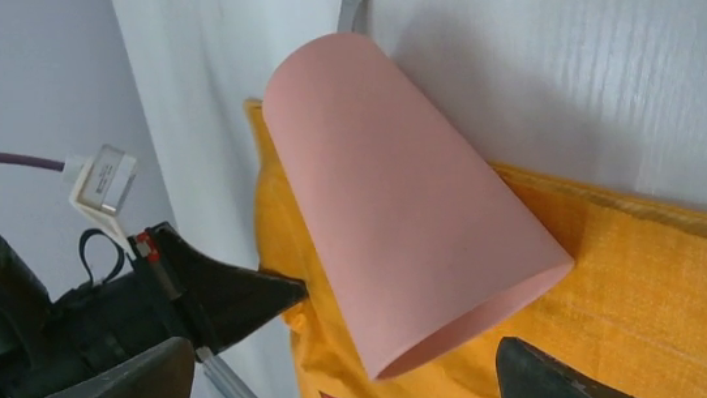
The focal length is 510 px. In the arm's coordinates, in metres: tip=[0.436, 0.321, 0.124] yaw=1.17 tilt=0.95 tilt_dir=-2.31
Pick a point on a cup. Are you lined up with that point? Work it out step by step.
Cup: pixel (397, 230)
Where the gripper would land if it went straight down: (408, 310)
Offset right in the image ≈ -0.020 m
Offset up in the image ≈ 0.016 m
Image right, in the arm's axes = (cos(yaw), sin(yaw)) = (cos(1.17), sin(1.17)) = (0.390, 0.921)
Image up, in the arm's axes = (-sin(yaw), cos(yaw)) = (-0.921, 0.390)
Move = offset right * image right + offset up * image up = -0.020 * (0.390, 0.921) + 0.016 * (-0.921, 0.390) = (-0.023, -0.012) m
New position = tip + move = (0.436, 0.321) + (-0.023, -0.012) = (0.413, 0.309) m
Distance to move = sqrt((-0.023)^2 + (-0.012)^2) = 0.026 m
Lined up (within 0.02 m)? 0.026 >= 0.02, so no
